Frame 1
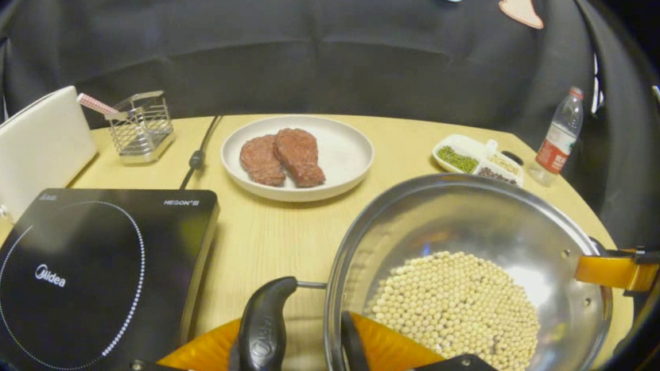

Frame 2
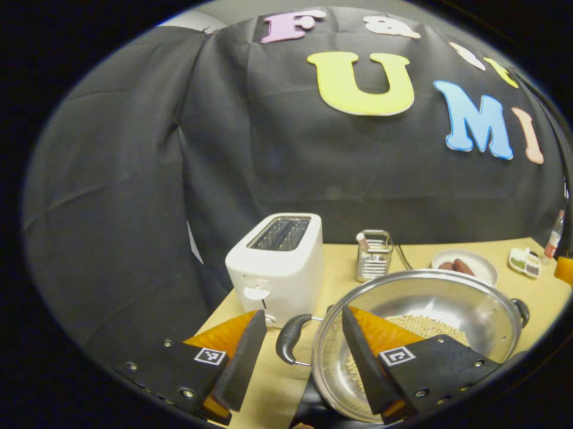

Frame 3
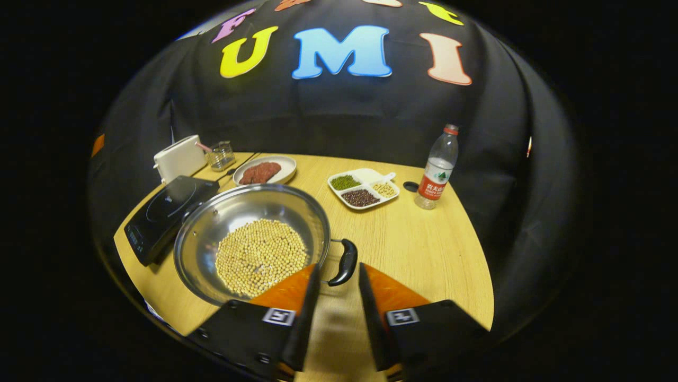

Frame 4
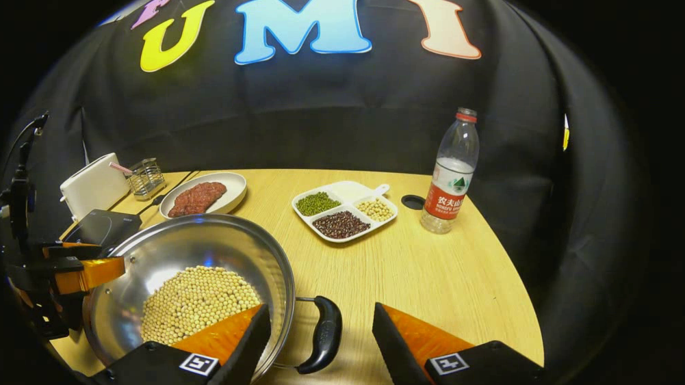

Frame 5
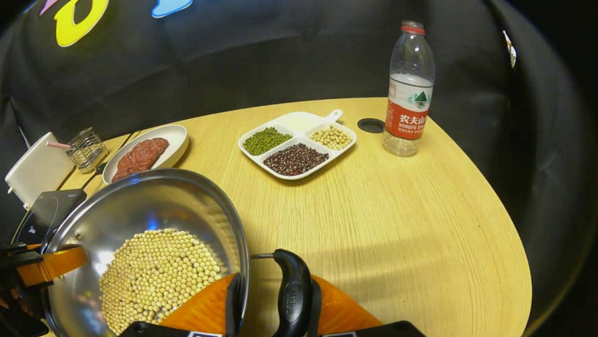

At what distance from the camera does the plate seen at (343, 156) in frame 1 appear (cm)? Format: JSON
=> {"result_cm": 38.6}
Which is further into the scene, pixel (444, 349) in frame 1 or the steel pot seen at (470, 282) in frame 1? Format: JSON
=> {"result": "steel pot seen at (470, 282) in frame 1"}
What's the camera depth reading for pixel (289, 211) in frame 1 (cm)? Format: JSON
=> {"result_cm": 29.0}
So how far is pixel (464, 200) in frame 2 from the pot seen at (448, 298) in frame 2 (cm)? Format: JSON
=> {"result_cm": 51.8}
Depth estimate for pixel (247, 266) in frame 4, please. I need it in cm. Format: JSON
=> {"result_cm": 22.9}
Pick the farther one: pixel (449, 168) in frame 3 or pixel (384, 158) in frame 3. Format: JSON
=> {"result": "pixel (384, 158) in frame 3"}
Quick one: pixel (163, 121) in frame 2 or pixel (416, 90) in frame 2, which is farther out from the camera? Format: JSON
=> {"result": "pixel (163, 121) in frame 2"}
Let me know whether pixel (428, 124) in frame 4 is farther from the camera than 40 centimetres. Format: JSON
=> {"result": true}
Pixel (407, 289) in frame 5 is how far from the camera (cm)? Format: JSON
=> {"result_cm": 15.6}
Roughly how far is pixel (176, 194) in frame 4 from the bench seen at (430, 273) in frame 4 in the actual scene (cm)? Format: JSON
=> {"result_cm": 56.2}
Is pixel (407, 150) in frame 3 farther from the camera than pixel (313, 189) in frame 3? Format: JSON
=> {"result": true}
